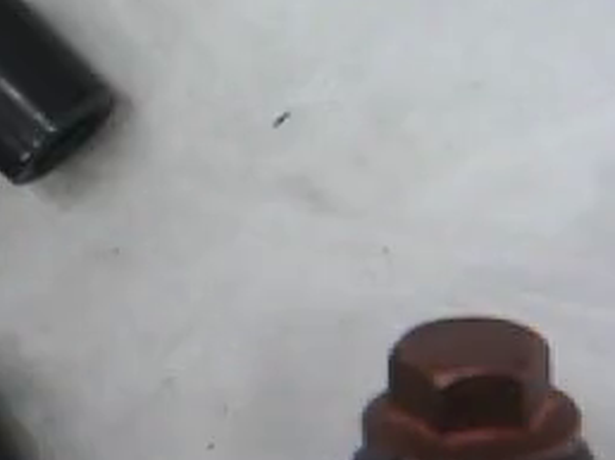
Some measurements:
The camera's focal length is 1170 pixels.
Estimate the distance that separates the point at <246, 53> and the bolt at <470, 396>. In centimetres, please. Answer: I'd say 8.2 cm.
Tell me the distance from the camera to the point at <246, 53>. In centimetres, please. Answer: It's about 16.9 cm away.
Which object, the bolt at <470, 396> or the point at <508, 144>, has more distance to the camera? Answer: I'd go with the point at <508, 144>.
How far does the camera sit from the point at <58, 249>, in centimetres? Answer: Maybe 17.4 cm.
What's the distance from my viewpoint to the point at <44, 117>, in centimetres? Answer: The camera is 15.7 cm from the point at <44, 117>.
